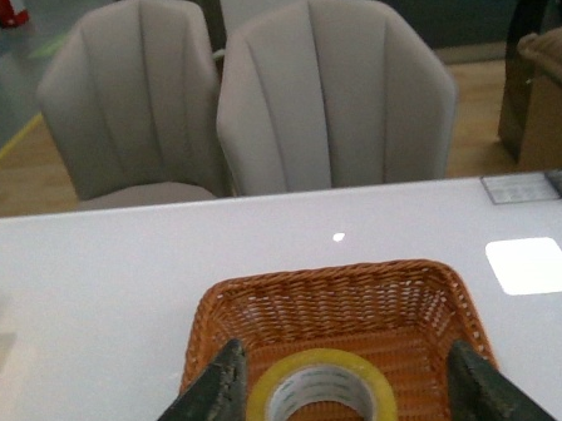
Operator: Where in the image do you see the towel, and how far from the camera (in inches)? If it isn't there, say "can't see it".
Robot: can't see it
